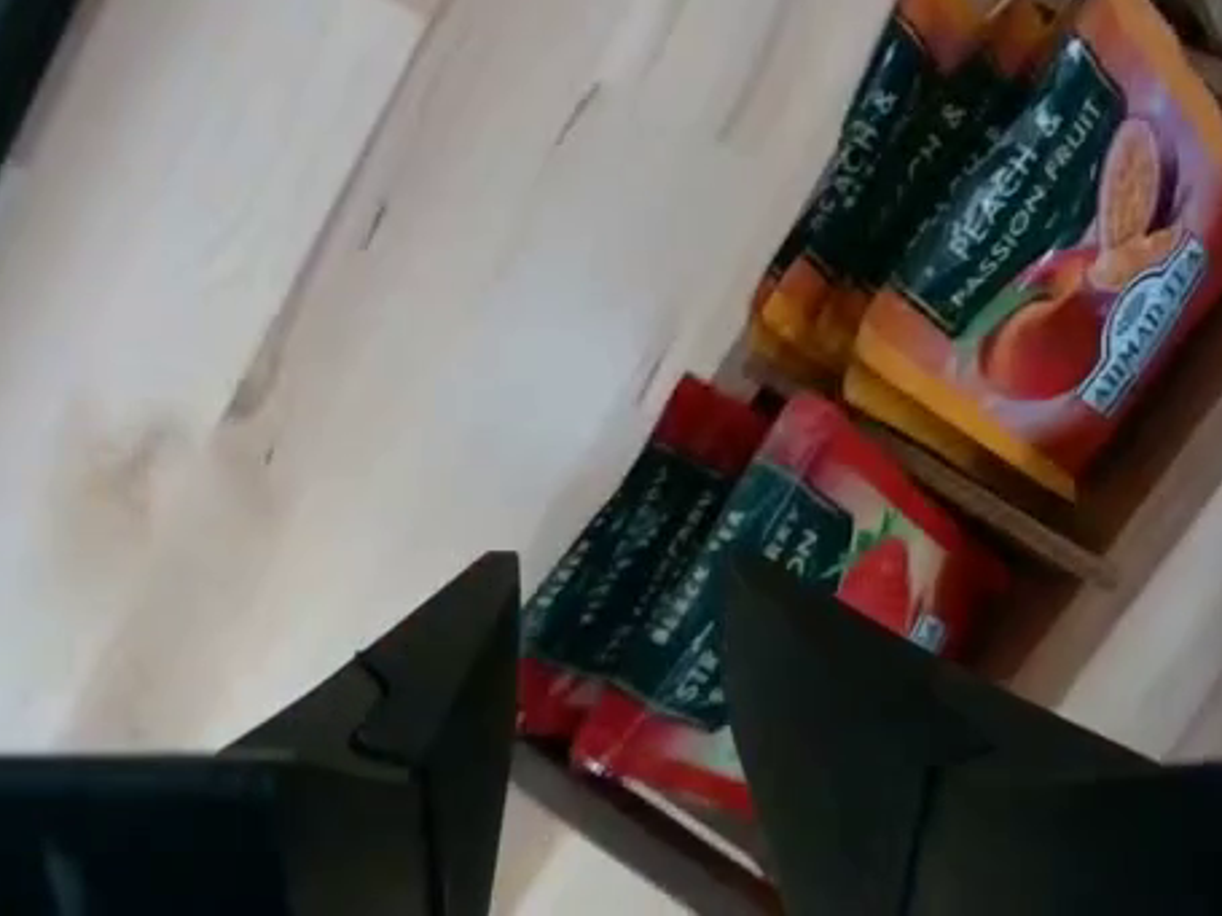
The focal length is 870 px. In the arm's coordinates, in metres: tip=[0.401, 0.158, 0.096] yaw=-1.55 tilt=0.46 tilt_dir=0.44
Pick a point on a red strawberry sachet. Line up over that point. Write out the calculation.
Red strawberry sachet: at (629, 554)
Going straight down, the gripper lands at: (646, 572)
Error right in the picture ≈ -0.003 m
Error up in the picture ≈ 0.003 m
Picture right, in the arm's axes = (cos(yaw), sin(yaw)) = (cos(-1.55), sin(-1.55)) = (0.021, -1.000)
Picture up, in the arm's axes = (-sin(yaw), cos(yaw)) = (1.000, 0.021)
Move = error right × picture right + error up × picture up = -0.003 × (0.021, -1.000) + 0.003 × (1.000, 0.021) = (0.003, 0.003) m
Target = tip + move = (0.401, 0.158) + (0.003, 0.003) = (0.404, 0.161) m
Distance to move = √(0.003² + 0.003²) = 0.004 m
Lined up already (within 0.02 m)? 0.004 < 0.02, so yes
